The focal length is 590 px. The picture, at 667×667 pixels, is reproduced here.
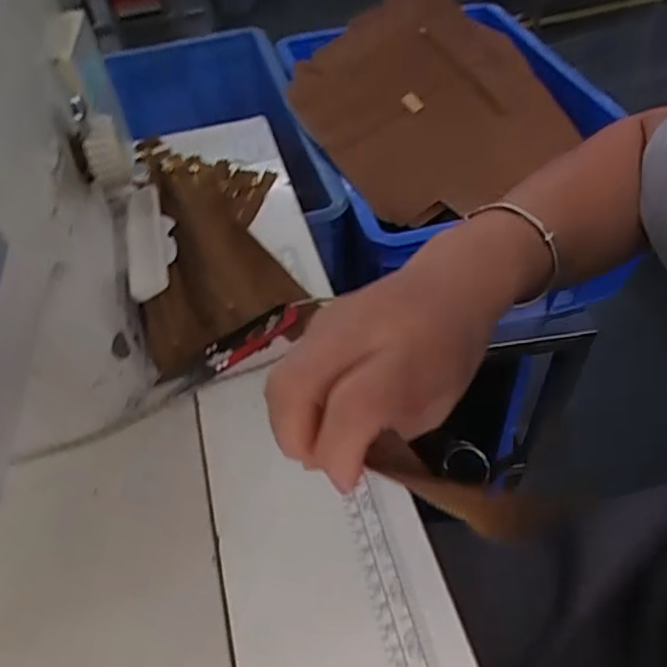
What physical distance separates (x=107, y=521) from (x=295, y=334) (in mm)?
169

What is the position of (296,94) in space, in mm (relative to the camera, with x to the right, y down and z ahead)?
(-51, -334, 819)

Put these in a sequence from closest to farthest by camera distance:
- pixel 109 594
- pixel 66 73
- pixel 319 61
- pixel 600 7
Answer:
pixel 109 594, pixel 66 73, pixel 319 61, pixel 600 7

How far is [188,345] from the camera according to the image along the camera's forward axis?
16.16 inches

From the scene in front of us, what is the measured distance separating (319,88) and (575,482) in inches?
28.66

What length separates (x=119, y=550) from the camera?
1.073 feet

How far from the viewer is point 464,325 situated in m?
0.275

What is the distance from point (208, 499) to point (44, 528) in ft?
0.307

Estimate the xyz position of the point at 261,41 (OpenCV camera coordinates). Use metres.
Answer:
(-0.105, -0.426, 0.858)

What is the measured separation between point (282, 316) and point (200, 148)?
27.4cm

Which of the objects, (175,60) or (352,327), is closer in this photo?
(352,327)

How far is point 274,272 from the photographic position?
1.464 ft

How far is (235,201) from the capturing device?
50.9 centimetres

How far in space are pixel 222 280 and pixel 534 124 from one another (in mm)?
472

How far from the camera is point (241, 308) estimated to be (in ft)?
1.388

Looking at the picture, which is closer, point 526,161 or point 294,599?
point 294,599

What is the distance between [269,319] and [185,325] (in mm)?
59

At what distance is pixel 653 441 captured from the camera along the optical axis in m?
0.921

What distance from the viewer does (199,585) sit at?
0.315 metres

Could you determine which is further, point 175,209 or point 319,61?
point 319,61

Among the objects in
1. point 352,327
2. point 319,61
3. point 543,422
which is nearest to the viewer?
point 352,327

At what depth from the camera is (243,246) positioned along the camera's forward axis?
17.76 inches

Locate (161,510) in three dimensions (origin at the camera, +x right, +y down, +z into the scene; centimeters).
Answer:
(-10.0, 10.3, 34.1)
